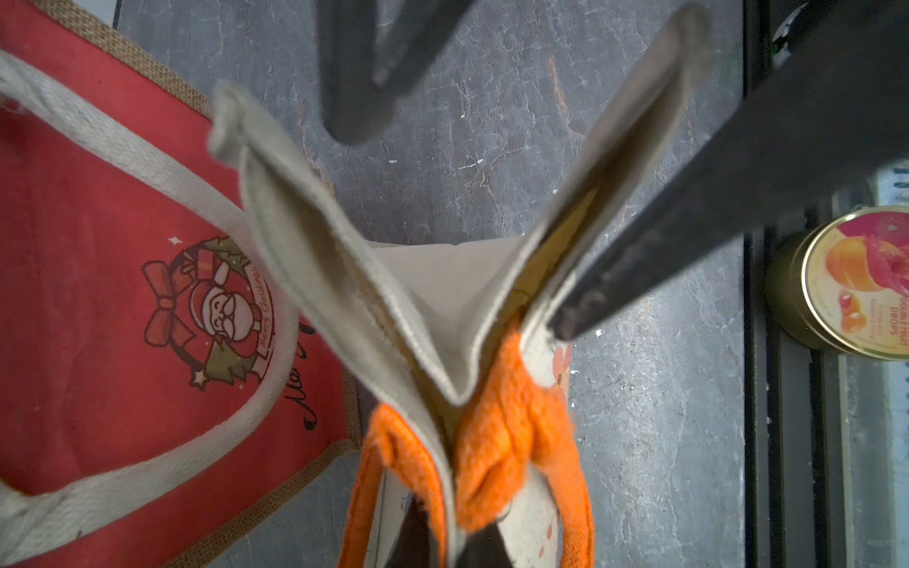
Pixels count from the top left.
1. For the gripper to line itself up with the bag at [178, 399], does it need to move left or right?
left
2. Locate the bag at [178, 399] first; is the orange strap at [393, 448] on its left or right side in the image?
right
3. Up or down: which image direction moves the gripper away from the orange strap at [393, 448]?
down
4. Does sliding the bag at [178, 399] across to the orange strap at [393, 448] bring it closer to the camera or take it farther from the camera?
closer
